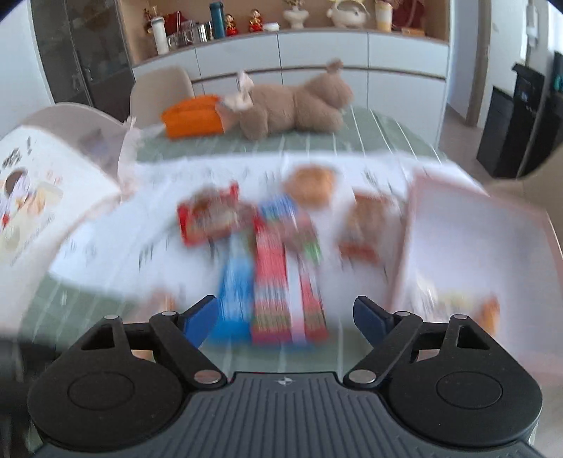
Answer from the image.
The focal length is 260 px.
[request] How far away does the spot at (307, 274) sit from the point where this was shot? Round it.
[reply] Approx. 24 cm.
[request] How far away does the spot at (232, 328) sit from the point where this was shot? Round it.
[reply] Approx. 22 cm.
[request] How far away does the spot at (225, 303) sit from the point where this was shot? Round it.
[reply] Approx. 23 cm.
